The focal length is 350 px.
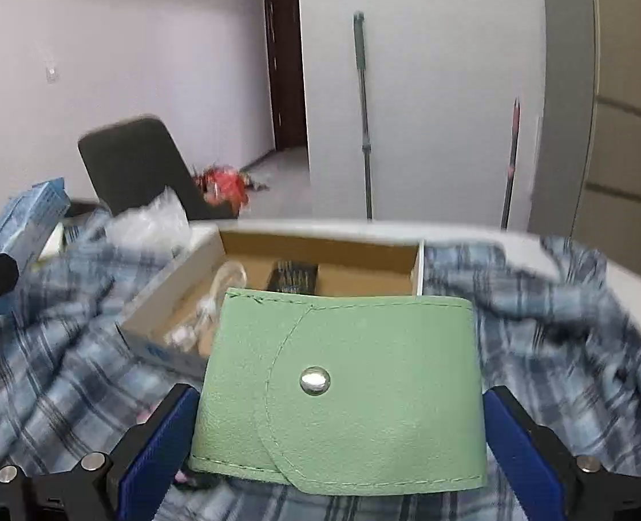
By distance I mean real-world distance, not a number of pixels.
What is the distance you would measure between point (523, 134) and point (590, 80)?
1.651 ft

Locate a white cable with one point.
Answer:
(206,312)

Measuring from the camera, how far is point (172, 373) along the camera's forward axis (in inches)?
10.59

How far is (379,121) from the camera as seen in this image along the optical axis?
128.5 cm

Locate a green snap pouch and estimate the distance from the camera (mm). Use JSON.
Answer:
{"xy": [339, 393], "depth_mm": 103}

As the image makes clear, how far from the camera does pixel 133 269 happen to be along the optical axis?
0.36 m

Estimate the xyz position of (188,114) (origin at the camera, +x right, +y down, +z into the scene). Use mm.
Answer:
(-1053, -1167, 2488)

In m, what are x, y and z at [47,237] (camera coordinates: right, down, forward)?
(-0.147, -0.016, 0.147)

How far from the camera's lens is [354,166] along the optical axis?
1.40m

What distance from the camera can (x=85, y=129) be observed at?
1.54 m

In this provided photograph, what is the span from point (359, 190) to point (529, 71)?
2.846 ft

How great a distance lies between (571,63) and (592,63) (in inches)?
6.16

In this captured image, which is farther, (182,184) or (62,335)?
(182,184)

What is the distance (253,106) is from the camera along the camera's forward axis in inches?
139.44

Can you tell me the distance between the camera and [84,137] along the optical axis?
87.3cm

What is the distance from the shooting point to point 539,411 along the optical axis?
20.5 centimetres

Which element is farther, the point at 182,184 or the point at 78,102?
the point at 78,102

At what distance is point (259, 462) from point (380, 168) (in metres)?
1.38

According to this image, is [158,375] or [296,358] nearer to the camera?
[296,358]

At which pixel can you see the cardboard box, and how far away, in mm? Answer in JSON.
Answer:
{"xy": [317, 257], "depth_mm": 383}
